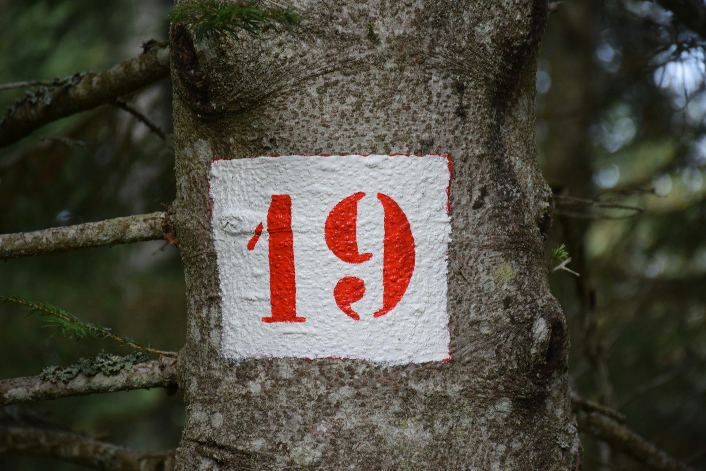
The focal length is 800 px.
For this image, determine the depth of the red digit 1. 49.8 cm
Work out how far the red digit 1 near (280, 260) is from the painted trail marker near (332, 257). 3.4 cm
What is the depth value of the painted trail marker? 49.0 cm
Now find how far the red number 19 near (339, 248) is from pixel (359, 333). 5.3 cm
